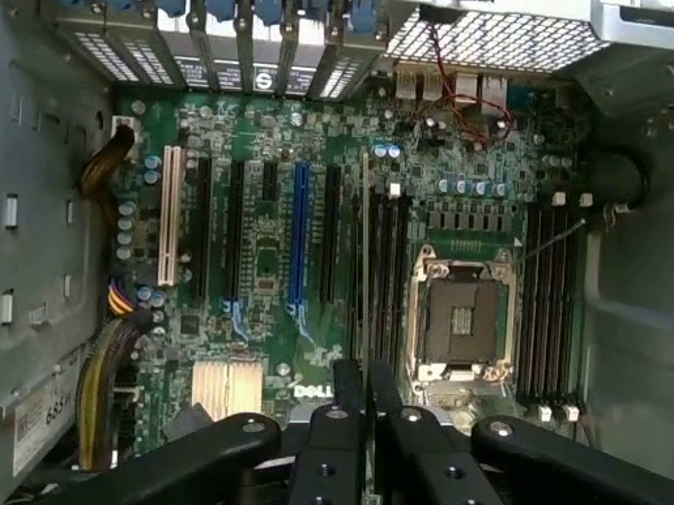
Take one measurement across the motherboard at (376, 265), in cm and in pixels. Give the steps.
True size ≈ 28.0 cm
Endpoints: (111, 271), (521, 263)
Size in pixels = √((521 − 111)² + (271 − 263)²) = 410 px
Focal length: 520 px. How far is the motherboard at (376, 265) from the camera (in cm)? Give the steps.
Distance = focal length × true size ÷ size in pixels = 520 × 28.0 ÷ 410 = 35.5 cm
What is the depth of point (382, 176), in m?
0.350
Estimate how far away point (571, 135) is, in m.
0.368
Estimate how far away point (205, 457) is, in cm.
9.1
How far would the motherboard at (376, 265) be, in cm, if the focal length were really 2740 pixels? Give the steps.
Distance = focal length × true size ÷ size in pixels = 2740 × 28.0 ÷ 410 = 187.1 cm
